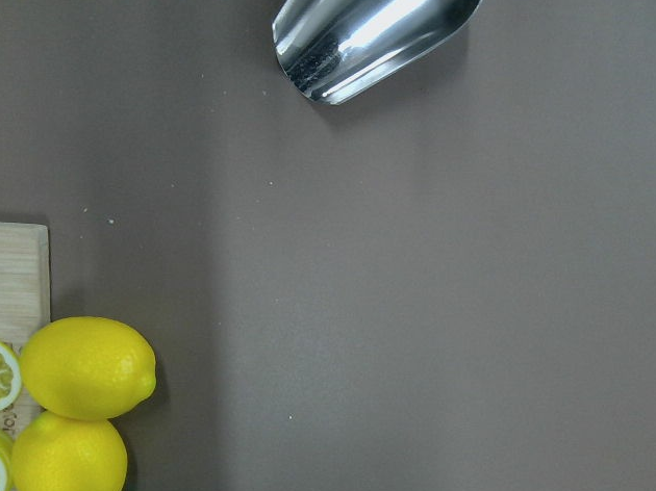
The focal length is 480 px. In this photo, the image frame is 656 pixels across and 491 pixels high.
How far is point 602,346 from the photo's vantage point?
37.5cm

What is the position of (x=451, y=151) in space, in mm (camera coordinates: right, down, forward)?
(90, -69, 351)

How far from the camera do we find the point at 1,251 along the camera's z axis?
13.34 inches

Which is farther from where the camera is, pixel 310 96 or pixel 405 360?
pixel 405 360

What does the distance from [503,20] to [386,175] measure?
0.444 ft

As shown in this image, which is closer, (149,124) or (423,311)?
(149,124)

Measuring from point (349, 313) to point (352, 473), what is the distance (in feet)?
0.434

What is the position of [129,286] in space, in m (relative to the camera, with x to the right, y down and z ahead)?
(-0.147, 0.031, 0.359)

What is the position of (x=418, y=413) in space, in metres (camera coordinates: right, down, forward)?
(0.071, 0.133, 0.379)

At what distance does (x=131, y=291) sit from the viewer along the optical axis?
1.179 feet

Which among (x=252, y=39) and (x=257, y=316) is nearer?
(x=252, y=39)

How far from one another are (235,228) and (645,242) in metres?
0.309

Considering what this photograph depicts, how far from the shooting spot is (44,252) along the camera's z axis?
34.6 cm

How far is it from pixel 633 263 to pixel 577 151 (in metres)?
0.098

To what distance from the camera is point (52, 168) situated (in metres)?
0.346

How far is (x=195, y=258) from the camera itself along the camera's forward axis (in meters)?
0.357

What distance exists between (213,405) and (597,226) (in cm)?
32.2

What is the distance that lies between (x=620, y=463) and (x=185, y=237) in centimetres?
39.0

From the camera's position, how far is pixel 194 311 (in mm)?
363

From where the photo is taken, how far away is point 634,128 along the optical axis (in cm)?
35.1

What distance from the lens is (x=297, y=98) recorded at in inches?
13.50
